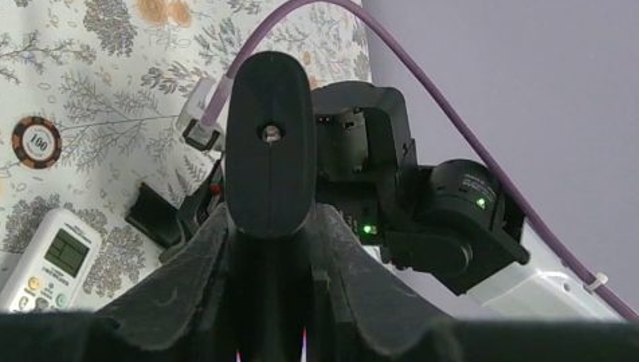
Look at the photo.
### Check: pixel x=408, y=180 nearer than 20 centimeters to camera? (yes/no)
No.

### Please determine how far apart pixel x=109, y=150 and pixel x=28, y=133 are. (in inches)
3.0 inches.

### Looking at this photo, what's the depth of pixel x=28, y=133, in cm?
41.3 centimeters.

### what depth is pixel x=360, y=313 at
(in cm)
8.0 centimeters.

